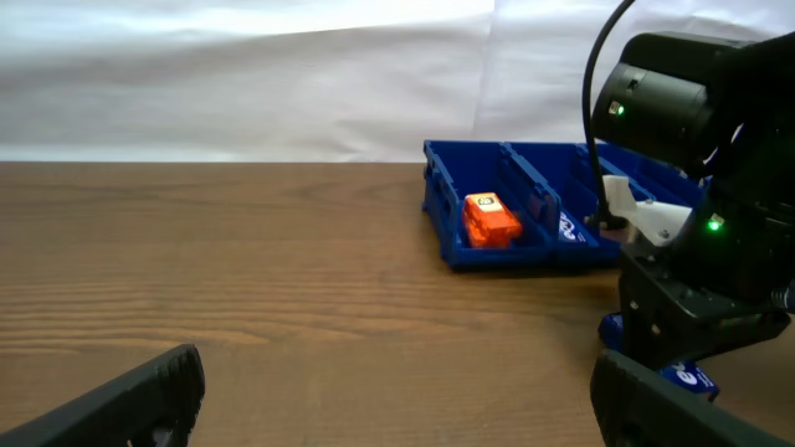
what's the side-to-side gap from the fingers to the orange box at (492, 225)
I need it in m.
Roughly 0.083 m right for the orange box at (492, 225).
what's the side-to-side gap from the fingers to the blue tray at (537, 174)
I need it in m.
Roughly 0.130 m right for the blue tray at (537, 174).
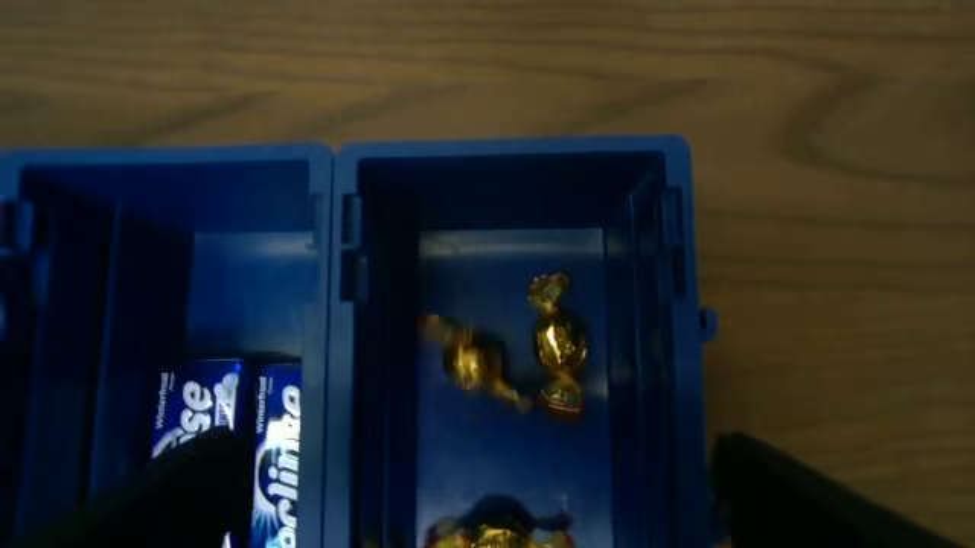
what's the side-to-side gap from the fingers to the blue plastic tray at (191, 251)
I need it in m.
Roughly 0.131 m left for the blue plastic tray at (191, 251).
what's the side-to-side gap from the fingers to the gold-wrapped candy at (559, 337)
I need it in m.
Roughly 0.028 m right for the gold-wrapped candy at (559, 337).
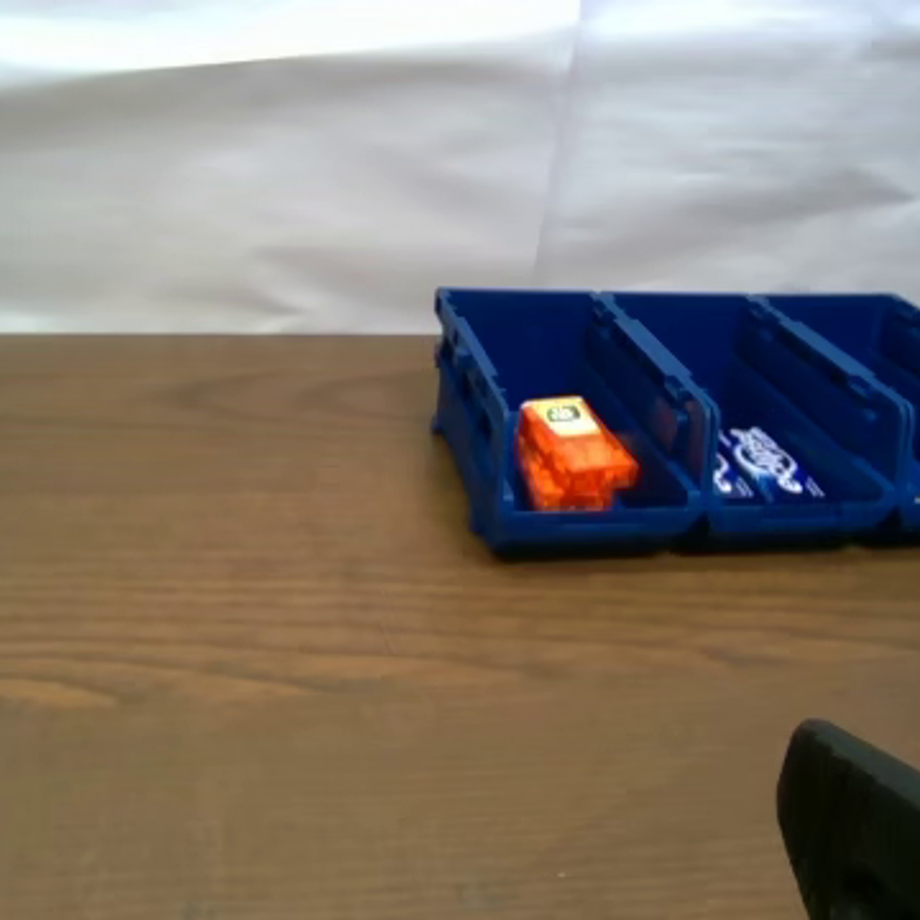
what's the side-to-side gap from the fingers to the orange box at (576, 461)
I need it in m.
Roughly 0.083 m right for the orange box at (576, 461).
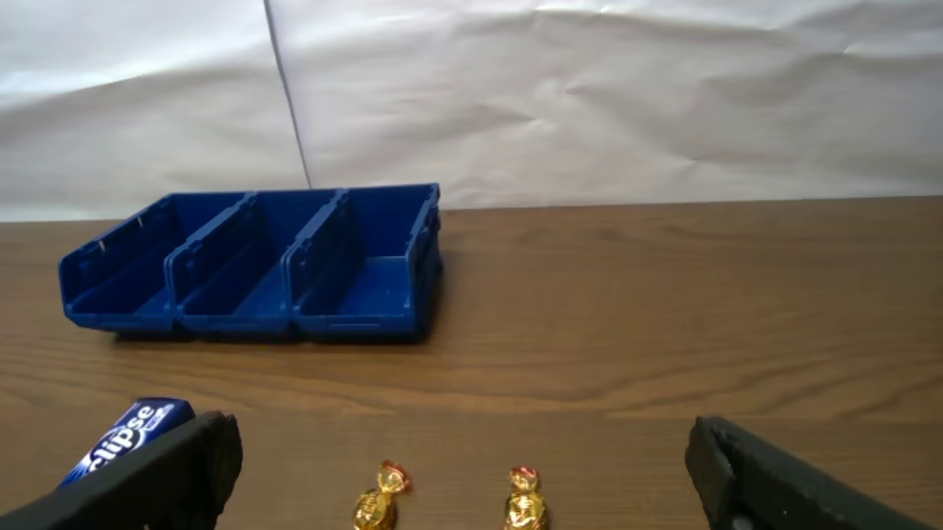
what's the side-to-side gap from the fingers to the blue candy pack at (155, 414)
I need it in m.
Roughly 0.206 m left for the blue candy pack at (155, 414).
